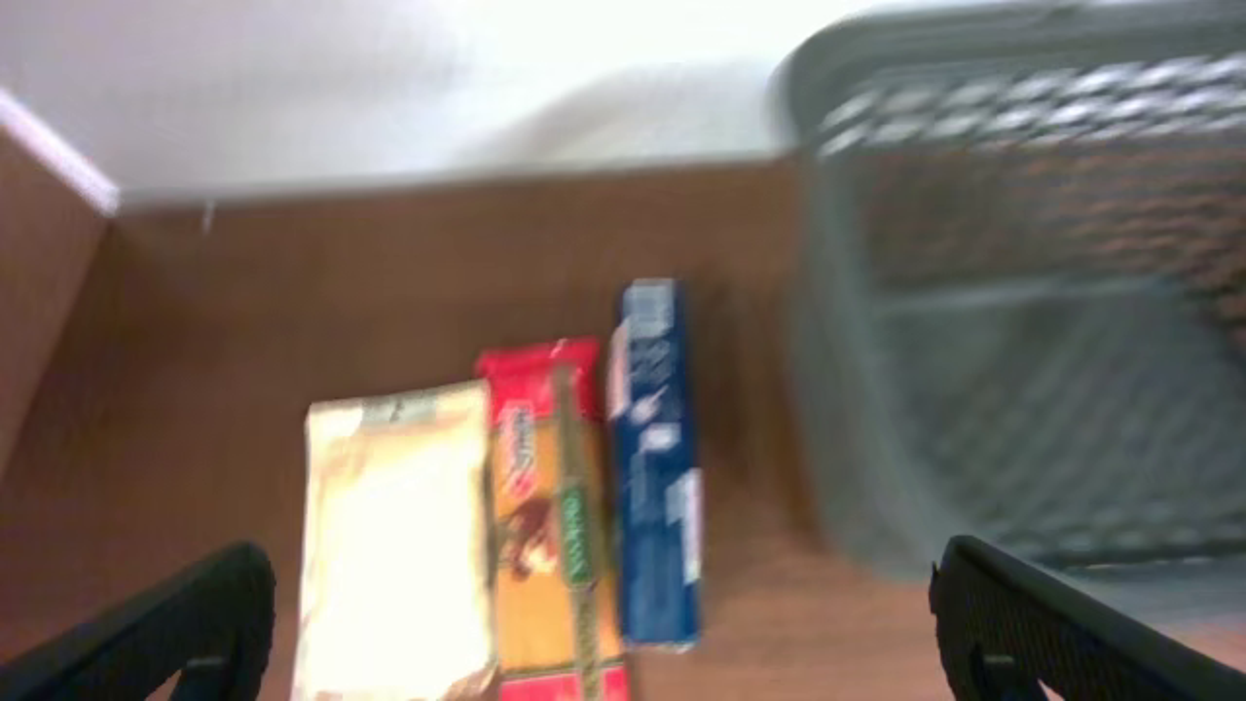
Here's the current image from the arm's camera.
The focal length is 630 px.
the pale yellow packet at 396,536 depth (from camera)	48.6 cm
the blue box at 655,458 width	5.6 cm
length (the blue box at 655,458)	26.7 cm
